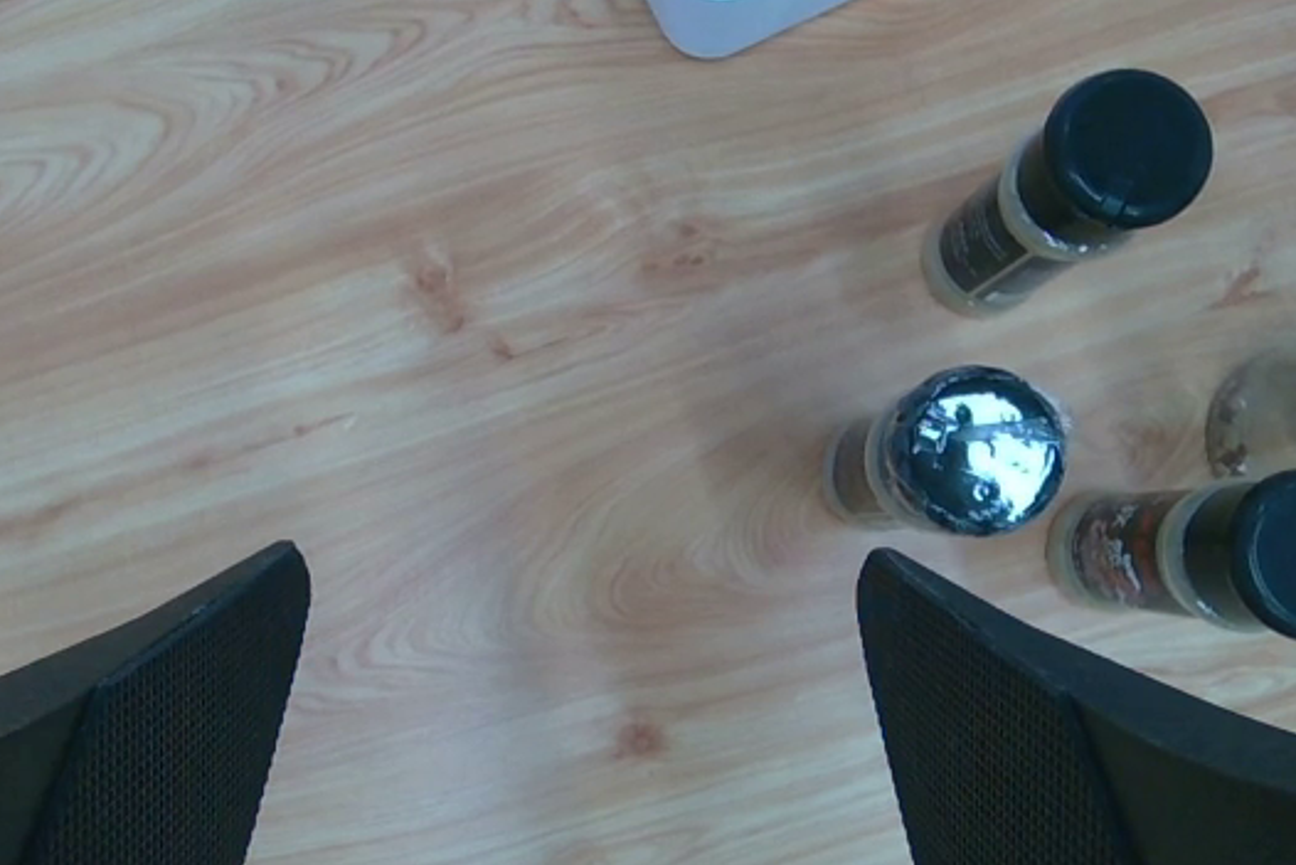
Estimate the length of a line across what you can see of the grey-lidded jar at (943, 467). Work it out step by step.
Physical size ≈ 3.8 cm
Opposite edges: (938, 531), (951, 371)
Size in the image = √((951 − 938)² + (531 − 371)²) = 161 px
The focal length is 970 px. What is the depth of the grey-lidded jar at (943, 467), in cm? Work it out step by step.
Distance from the camera = focal length × physical size / size in the image = 970 × 3.8 / 161 = 22.9 cm
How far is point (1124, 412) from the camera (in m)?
0.331
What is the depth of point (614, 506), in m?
0.333
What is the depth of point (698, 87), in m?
0.348
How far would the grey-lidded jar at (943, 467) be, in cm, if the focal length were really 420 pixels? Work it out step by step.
Distance from the camera = focal length × physical size / size in the image = 420 × 3.8 / 161 = 9.9 cm
